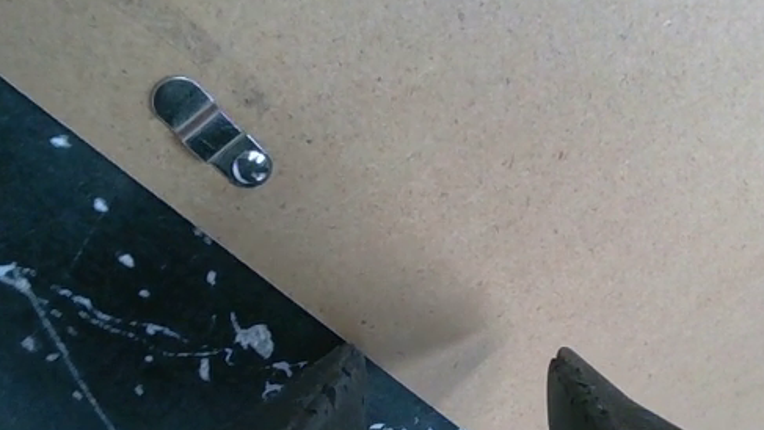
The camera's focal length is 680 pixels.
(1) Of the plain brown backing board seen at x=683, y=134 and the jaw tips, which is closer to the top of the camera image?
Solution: the plain brown backing board seen at x=683, y=134
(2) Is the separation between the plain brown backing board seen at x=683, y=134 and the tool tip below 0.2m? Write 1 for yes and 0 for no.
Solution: 1
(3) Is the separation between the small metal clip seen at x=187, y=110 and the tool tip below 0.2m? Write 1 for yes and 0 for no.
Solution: 1
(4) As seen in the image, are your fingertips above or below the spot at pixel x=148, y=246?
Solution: below
